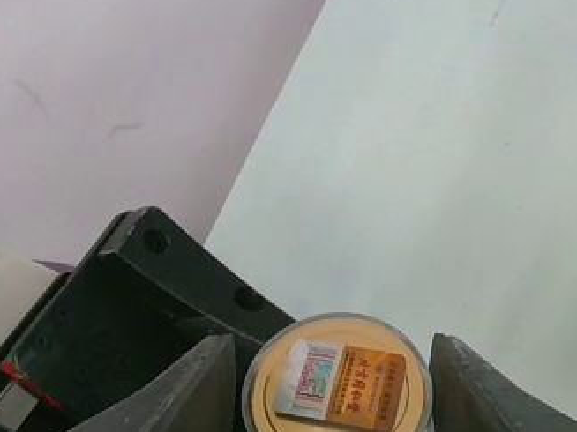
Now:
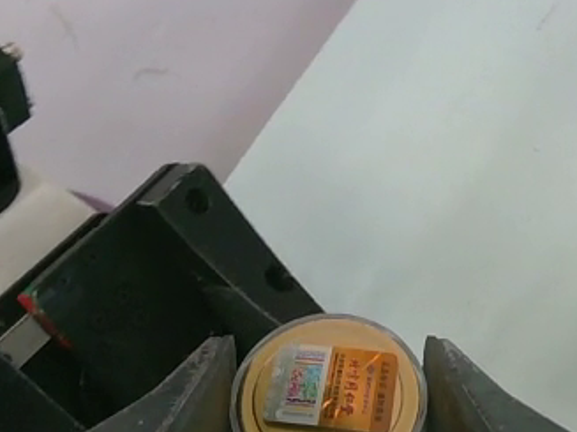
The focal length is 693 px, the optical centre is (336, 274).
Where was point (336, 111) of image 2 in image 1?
[309, 137]
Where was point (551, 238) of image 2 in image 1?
[533, 230]
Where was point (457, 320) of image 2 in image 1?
[454, 326]
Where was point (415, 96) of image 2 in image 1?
[382, 109]
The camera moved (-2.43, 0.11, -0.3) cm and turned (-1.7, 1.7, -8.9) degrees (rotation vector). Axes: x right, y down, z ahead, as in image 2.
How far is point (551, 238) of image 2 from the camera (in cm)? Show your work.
Match in image 1: (533, 230)
Lens distortion: small
Corrected for the turn = (533, 230) rotated by (1.7, -1.7, 8.9) degrees = (517, 239)
Disparity in x = 517 - 551 = -34 px
Pixels from centre = 517 - 336 = 181 px
Depth = (focal length * move right - pixels from centre * move ahead) / disparity = (693 * (-2.43) - 181 * (-0.3)) / (-34) = (-1683.99 - (-54.3)) / (-34) = -1629.69 / (-34) = 47.9 cm
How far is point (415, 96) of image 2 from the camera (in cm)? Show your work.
Match in image 1: (382, 109)
Lens distortion: small
Corrected for the turn = (382, 109) rotated by (1.7, -1.7, 8.9) degrees = (388, 95)
Disparity in x = 388 - 415 = -27 px
Pixels from centre = 388 - 336 = 52 px
Depth = (focal length * move right - pixels from centre * move ahead) / disparity = (693 * (-2.43) - 52 * (-0.3)) / (-27) = (-1683.99 - (-15.6)) / (-27) = -1668.39 / (-27) = 61.8 cm
